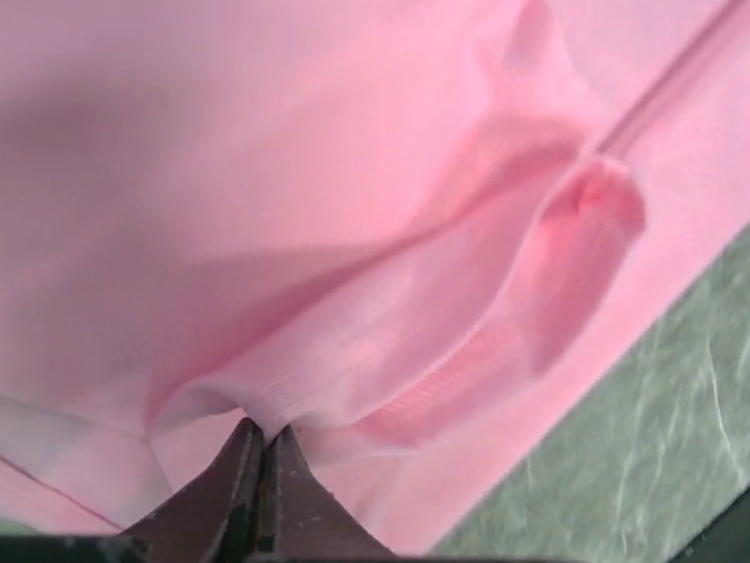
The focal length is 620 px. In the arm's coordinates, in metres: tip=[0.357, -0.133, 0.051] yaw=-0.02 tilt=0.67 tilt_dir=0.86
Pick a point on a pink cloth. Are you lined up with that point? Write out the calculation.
Pink cloth: at (108, 218)
Spot straight below the gripper: (230, 393)
Gap right in the picture ≈ -0.026 m
Gap up in the picture ≈ 0.047 m
Picture right, in the arm's axes = (cos(yaw), sin(yaw)) = (cos(-0.02), sin(-0.02)) = (1.000, -0.020)
Picture up, in the arm's axes = (-sin(yaw), cos(yaw)) = (0.020, 1.000)
Move = gap right × picture right + gap up × picture up = -0.026 × (1.000, -0.020) + 0.047 × (0.020, 1.000) = (-0.025, 0.048) m
Goal = tip + move = (0.357, -0.133) + (-0.025, 0.048) = (0.332, -0.085) m
Distance to move = √((-0.025)² + 0.048²) = 0.054 m
Lined up (within 0.02 m)? 0.054 ≥ 0.02, so no
